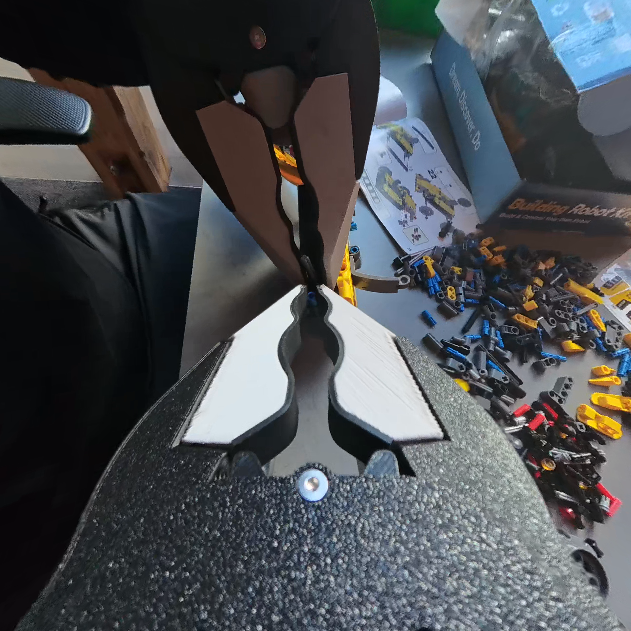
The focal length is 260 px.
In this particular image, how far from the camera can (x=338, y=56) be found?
0.345ft

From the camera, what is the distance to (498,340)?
0.767 ft

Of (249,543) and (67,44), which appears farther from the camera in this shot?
(67,44)

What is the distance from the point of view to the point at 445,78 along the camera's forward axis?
1.191 ft

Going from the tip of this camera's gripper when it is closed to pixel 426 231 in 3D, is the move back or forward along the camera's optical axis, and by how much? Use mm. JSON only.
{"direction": "forward", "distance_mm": 124}

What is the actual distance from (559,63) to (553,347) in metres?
0.23

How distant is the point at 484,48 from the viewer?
28.5 cm

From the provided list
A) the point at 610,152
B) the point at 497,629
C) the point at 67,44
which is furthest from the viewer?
the point at 610,152

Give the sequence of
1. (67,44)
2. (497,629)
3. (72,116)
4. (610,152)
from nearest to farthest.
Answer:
(497,629) → (67,44) → (610,152) → (72,116)

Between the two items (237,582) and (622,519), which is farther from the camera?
(622,519)

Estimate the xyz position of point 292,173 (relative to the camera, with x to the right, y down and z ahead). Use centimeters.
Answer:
(-2.2, -13.1, 24.4)

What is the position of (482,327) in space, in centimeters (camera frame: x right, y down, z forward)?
(15.3, 1.1, 24.2)

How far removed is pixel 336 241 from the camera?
0.458ft

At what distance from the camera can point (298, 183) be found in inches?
9.93

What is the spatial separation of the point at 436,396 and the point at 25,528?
289 millimetres

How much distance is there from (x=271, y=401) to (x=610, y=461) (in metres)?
0.30

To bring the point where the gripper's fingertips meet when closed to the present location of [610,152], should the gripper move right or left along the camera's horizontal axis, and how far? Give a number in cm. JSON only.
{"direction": "right", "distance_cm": 24.5}

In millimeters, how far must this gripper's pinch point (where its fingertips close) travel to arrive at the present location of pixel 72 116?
378

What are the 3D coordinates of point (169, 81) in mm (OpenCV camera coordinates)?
(-57, -91, 104)

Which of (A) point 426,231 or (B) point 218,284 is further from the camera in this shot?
(A) point 426,231

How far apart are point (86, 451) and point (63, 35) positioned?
1.005 ft

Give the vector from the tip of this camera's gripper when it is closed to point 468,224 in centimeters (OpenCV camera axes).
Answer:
(16.8, -8.6, 13.7)

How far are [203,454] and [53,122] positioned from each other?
425 mm

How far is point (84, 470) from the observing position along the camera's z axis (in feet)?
0.69

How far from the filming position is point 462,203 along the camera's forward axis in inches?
11.83

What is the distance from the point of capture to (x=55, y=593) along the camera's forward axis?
0.04 m

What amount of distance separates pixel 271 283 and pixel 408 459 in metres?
0.19
